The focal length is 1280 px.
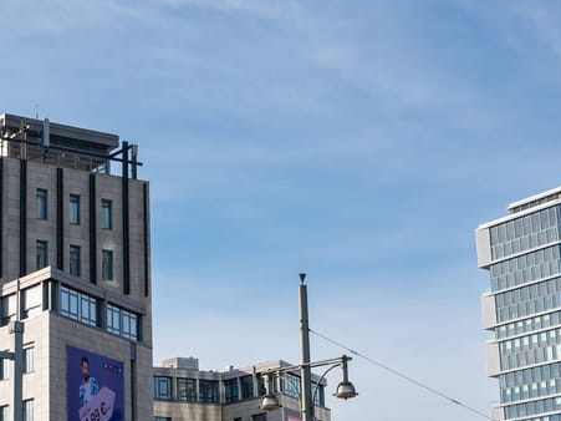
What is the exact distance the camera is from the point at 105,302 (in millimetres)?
76255

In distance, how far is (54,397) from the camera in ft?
223

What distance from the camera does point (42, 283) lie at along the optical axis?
7029 centimetres

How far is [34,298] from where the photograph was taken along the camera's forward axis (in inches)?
2806

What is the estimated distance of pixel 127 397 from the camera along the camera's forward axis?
251 ft

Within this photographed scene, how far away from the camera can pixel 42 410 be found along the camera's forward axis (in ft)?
222
